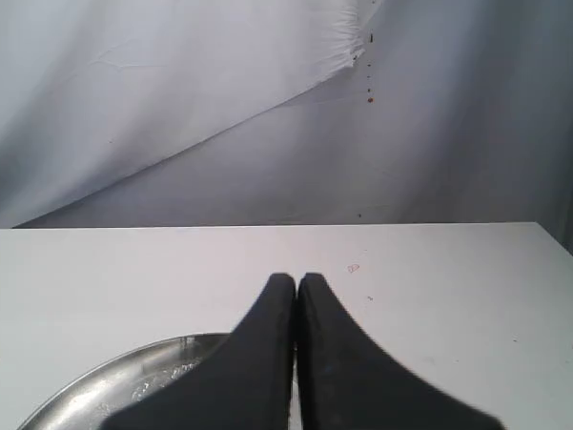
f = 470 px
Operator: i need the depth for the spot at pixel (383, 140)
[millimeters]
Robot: 912 millimeters.
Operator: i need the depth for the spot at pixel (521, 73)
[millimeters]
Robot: 841 millimeters.
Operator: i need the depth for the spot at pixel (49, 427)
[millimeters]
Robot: 378 millimeters.
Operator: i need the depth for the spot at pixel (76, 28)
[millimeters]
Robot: 798 millimeters.
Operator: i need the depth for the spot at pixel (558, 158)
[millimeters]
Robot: 914 millimeters.
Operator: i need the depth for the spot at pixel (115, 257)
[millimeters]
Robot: 644 millimeters.
